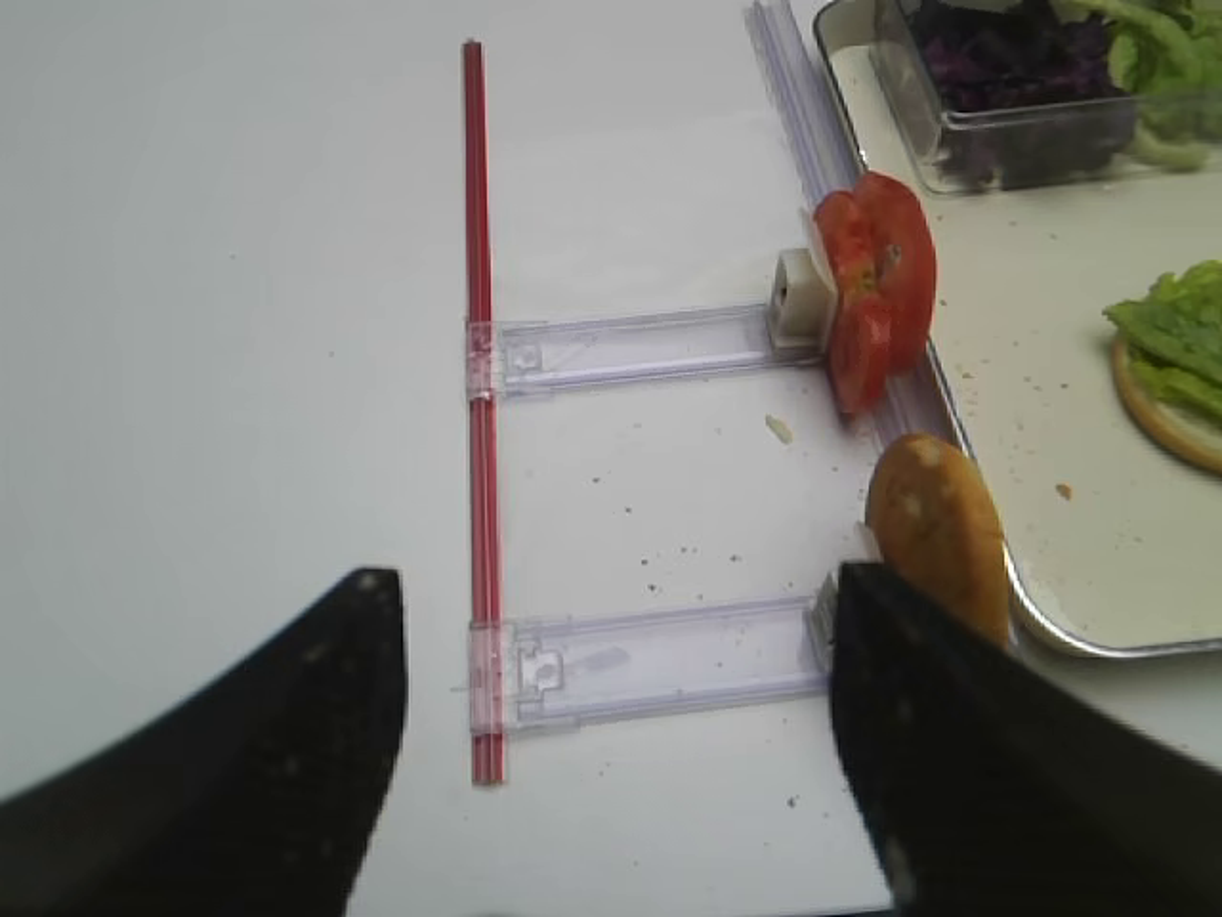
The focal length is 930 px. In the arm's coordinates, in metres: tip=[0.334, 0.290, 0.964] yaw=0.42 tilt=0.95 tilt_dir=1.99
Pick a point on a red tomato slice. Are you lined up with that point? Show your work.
Red tomato slice: pixel (905, 262)
Going straight down, the gripper lands at: (616, 866)
Error right in the picture ≈ 0.110 m
Error up in the picture ≈ 0.193 m
Picture right, in the arm's axes = (cos(yaw), sin(yaw)) = (cos(0.42), sin(0.42)) = (0.913, 0.408)
Picture up, in the arm's axes = (-sin(yaw), cos(yaw)) = (-0.408, 0.913)
Move = error right × picture right + error up × picture up = 0.110 × (0.913, 0.408) + 0.193 × (-0.408, 0.913) = (0.022, 0.221) m
Target = tip + move = (0.334, 0.290) + (0.022, 0.221) = (0.356, 0.511) m
Length of the move = √(0.022² + 0.221²) = 0.222 m
Lined up (within 0.02 m)? 0.222 ≥ 0.02, so no
